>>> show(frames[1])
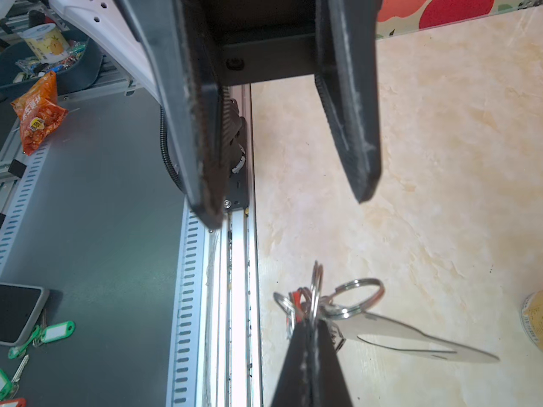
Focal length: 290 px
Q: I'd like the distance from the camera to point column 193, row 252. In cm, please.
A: around 52.0 centimeters
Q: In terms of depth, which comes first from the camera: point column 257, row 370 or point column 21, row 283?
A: point column 257, row 370
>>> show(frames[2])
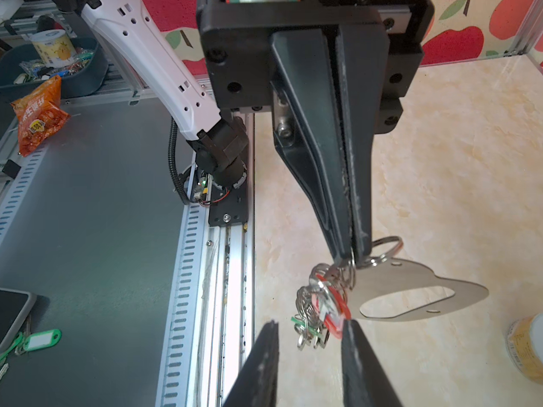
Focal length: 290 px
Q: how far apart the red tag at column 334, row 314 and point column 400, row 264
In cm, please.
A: around 3.2 centimeters
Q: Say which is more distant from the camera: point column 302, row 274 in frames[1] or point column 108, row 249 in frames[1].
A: point column 108, row 249 in frames[1]
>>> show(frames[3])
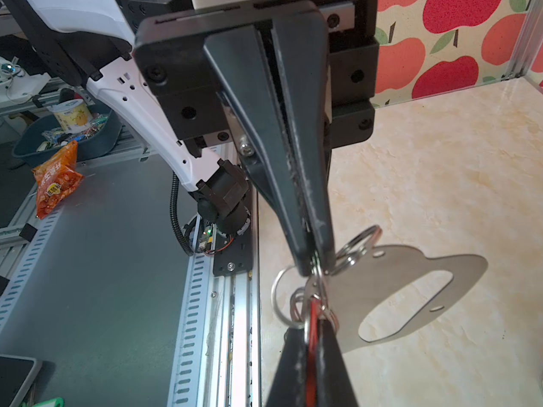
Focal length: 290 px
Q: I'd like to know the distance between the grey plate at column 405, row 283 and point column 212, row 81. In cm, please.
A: around 10.6 centimeters
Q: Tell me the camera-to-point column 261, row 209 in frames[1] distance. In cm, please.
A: around 52.1 centimeters
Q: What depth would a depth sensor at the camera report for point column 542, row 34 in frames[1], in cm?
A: around 51.9 centimeters
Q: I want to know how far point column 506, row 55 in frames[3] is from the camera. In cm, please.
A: around 65.4 centimeters
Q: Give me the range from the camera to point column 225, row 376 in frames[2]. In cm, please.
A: around 43.9 centimeters
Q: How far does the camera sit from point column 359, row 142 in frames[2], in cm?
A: around 9.7 centimeters
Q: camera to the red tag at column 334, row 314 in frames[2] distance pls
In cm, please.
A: around 11.6 centimeters
